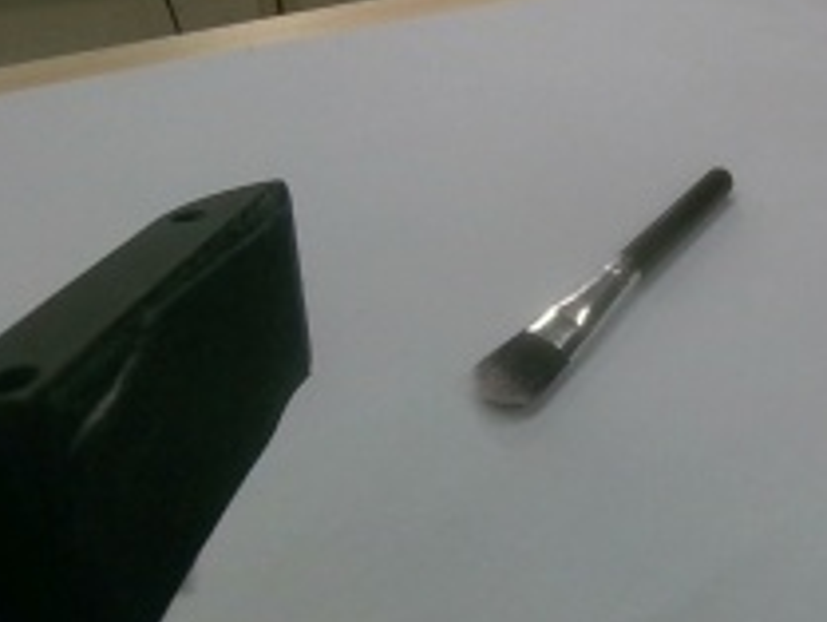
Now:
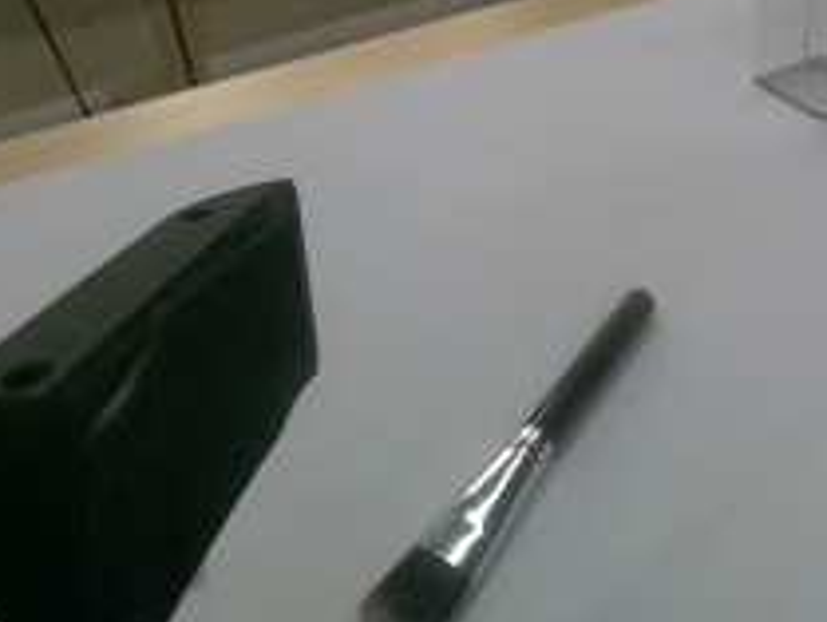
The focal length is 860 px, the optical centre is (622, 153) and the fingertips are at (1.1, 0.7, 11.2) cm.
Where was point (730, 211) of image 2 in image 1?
[803, 124]
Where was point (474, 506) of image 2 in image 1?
[573, 309]
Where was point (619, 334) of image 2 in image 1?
[700, 202]
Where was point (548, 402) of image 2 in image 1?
[637, 241]
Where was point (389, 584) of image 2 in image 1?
[503, 352]
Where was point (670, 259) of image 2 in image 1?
[745, 155]
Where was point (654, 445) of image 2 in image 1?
[727, 288]
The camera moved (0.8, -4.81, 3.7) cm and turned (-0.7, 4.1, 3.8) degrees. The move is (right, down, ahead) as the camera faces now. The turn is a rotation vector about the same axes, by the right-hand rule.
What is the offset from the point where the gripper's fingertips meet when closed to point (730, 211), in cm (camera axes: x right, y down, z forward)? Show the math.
In image 1: (803, 124)
Lens distortion: small
With the camera's turn undone = (803, 124) rotated by (0.7, -4.1, -3.8) degrees = (737, 104)
Shift in y = 104 − 211 = -107 px
Pixels from centre = 104 − 153 = -49 px
Depth = (focal length × move down − pixels from centre × move ahead) / shift = (860 × (-4.81) − (-49) × 3.7) / (-107) = (-4136.6 − (-181.3)) / (-107) = -3955.3 / (-107) = 37.0 cm
Right of the camera = (x − centre x) × depth / focal length = (730 − 622) × 37.0 / 860 = 4.6 cm
Down from the camera = (y − centre y) × depth / focal length = (211 − 153) × 37.0 / 860 = 2.5 cm
From the fingertips = (right, down, depth) − fingertips = (4.6, 2.5, 37.0) − (1.1, 0.7, 11.2) = (3.5, 1.8, 25.8) cm
Would the fingertips close on that exact spot? no
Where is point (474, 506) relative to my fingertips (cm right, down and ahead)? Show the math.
In image 1: (573, 309)
Lens distortion: small
With the camera's turn undone = (573, 309) rotated by (0.7, -4.1, -3.8) degrees = (521, 304)
Shift in y = 304 − 506 = -202 px
Pixels from centre = 304 − 153 = 151 px
Depth = (focal length × move down − pixels from centre × move ahead) / shift = (860 × (-4.81) − 151 × 3.7) / (-202) = (-4136.6 − 558.7) / (-202) = -4695.3 / (-202) = 23.2 cm
Right of the camera = (x − centre x) × depth / focal length = (474 − 622) × 23.2 / 860 = -4.0 cm
Down from the camera = (y − centre y) × depth / focal length = (506 − 153) × 23.2 / 860 = 9.5 cm
From the fingertips = (right, down, depth) − fingertips = (-4.0, 9.5, 23.2) − (1.1, 0.7, 11.2) = (-5.1, 8.8, 12.0) cm
Would the fingertips close on that exact spot? no
